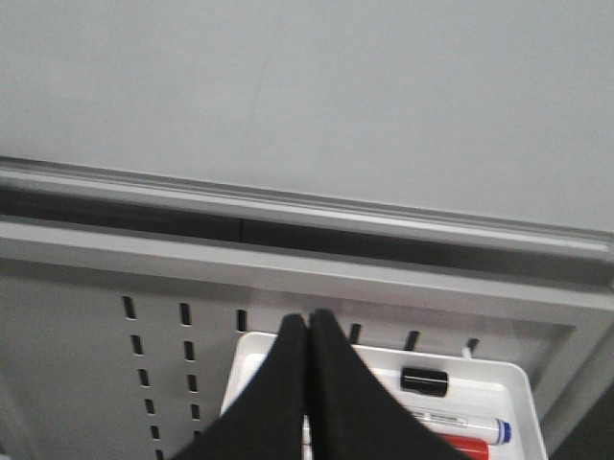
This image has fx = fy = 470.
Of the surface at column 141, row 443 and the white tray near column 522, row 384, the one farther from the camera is the surface at column 141, row 443.
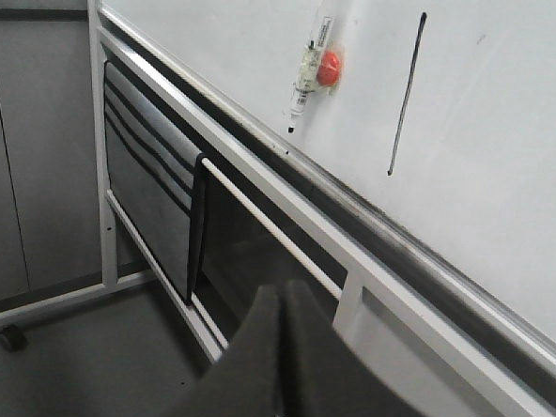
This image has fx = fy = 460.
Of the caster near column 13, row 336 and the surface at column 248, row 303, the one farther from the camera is the caster near column 13, row 336.
